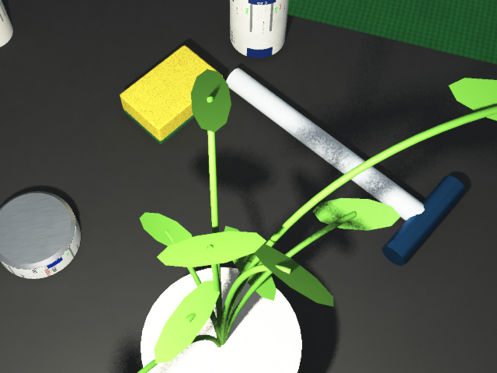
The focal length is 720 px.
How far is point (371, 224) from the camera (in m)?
0.47
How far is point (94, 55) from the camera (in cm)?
85.1
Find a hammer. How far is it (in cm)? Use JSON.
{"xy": [368, 180], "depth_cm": 75.3}
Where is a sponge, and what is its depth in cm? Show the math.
Location: (165, 95)
Opposite edges: (137, 122), (207, 64)
Size in pixels = √((207 - 137)² + (122 - 64)²) = 91 px
Real size ≈ 10.3 cm
Depth = focal length × real size / size in pixels = 720 × 10.3 / 91 = 81.5 cm
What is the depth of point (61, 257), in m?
0.70
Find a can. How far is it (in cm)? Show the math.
Location: (37, 235)
Opposite edges: (40, 191), (40, 277)
Size in pixels = 277 - 191 = 86 px
Real size ≈ 8.7 cm
Depth = focal length × real size / size in pixels = 720 × 8.7 / 86 = 72.8 cm
